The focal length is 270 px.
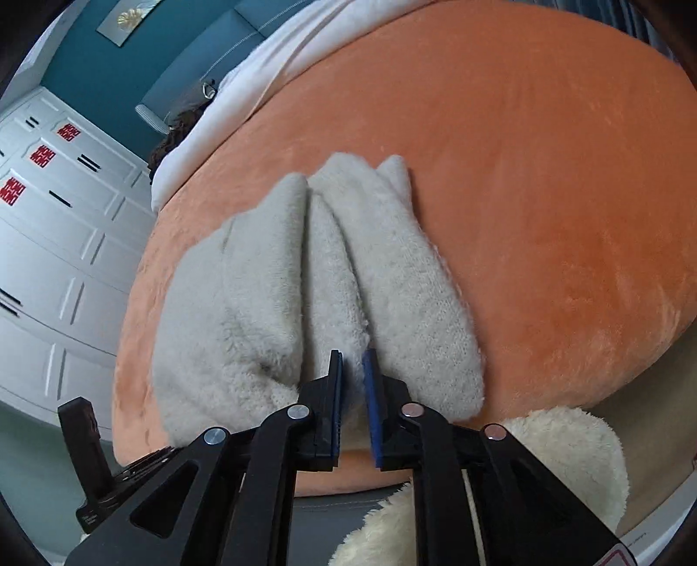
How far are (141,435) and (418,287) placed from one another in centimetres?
53.1

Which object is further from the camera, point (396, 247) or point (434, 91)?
point (434, 91)

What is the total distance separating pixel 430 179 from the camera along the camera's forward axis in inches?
8.49

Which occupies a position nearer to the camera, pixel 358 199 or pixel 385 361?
pixel 385 361

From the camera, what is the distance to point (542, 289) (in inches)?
5.27

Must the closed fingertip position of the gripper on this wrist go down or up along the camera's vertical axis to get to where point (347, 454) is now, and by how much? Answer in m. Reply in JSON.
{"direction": "down", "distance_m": 0.067}

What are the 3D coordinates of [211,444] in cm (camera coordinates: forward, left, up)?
(6.1, 4.0, -4.2)

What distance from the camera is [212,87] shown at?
105.0 centimetres

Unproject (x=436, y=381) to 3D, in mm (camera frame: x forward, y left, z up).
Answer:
(122, -41, -42)

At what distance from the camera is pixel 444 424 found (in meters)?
0.07

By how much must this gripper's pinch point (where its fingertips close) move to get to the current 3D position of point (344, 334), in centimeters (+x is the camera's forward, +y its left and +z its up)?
(0.6, 0.4, 1.7)

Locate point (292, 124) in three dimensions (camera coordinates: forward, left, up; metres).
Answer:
(0.477, 0.124, 0.356)

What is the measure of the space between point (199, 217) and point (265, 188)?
10.32 inches

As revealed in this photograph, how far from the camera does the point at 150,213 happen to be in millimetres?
1575

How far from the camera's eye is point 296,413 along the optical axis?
0.252ft

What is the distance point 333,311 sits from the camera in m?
0.15

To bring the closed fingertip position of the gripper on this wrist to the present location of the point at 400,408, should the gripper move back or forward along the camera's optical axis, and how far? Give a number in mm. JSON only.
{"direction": "back", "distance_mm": 49}

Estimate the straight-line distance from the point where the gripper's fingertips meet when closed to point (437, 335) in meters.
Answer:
0.04

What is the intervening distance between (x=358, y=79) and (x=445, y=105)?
299 millimetres

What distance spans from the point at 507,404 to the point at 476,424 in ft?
0.07

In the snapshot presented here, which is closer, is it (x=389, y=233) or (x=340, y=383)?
(x=340, y=383)

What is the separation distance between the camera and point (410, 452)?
66mm

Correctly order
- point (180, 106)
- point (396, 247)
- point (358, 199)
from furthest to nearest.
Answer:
point (180, 106), point (358, 199), point (396, 247)

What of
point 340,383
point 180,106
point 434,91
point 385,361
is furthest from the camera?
point 180,106

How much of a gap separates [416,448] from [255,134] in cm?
76.7

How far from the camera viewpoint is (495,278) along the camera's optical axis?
6.04 inches

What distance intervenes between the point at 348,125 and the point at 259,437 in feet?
1.32
